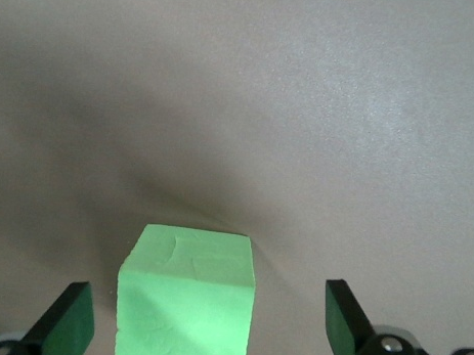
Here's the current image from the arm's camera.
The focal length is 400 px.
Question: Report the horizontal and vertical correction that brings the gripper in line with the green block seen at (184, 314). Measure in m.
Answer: Move 0.011 m to the left and 0.016 m down.

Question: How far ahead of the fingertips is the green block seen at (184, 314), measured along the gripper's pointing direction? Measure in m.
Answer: Still 0.006 m.

